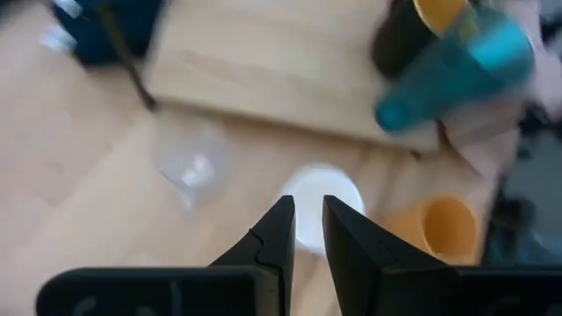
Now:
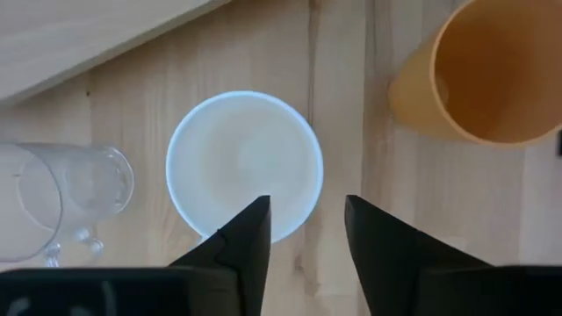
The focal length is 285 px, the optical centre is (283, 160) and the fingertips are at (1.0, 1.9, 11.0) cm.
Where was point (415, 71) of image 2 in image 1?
[404, 216]
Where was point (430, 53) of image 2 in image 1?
[418, 210]
